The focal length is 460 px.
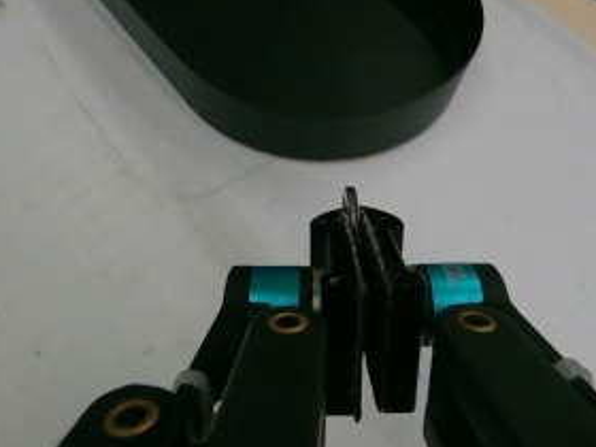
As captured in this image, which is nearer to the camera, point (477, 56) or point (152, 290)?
point (152, 290)

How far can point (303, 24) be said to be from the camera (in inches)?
10.08

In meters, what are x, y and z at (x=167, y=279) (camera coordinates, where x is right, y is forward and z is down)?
(-0.052, 0.184, 0.022)

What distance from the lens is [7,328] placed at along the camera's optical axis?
17.2cm

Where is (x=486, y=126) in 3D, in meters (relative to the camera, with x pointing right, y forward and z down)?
(0.094, 0.229, -0.048)

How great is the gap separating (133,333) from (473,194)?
15.7cm

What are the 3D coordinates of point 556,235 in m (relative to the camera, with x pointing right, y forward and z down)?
(0.115, 0.202, 0.005)

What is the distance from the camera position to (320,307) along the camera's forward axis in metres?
0.08

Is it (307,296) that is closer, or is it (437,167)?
(307,296)

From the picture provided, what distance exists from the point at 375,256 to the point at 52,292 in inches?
5.68

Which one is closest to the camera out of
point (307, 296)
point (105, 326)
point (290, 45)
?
point (307, 296)

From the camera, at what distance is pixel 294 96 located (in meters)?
0.23

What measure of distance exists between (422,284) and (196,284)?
0.12 meters

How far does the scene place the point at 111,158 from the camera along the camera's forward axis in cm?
20.9

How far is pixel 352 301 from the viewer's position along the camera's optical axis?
0.268 feet

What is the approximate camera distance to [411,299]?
78 millimetres

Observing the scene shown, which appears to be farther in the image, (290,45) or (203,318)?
(290,45)

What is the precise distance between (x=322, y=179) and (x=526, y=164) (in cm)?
9.9

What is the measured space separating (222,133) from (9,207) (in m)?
0.10

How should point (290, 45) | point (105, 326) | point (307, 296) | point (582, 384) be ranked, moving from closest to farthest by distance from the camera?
point (582, 384) < point (307, 296) < point (105, 326) < point (290, 45)

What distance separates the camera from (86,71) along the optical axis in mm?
232

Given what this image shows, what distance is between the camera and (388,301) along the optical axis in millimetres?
78

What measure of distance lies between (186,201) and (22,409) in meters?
0.10
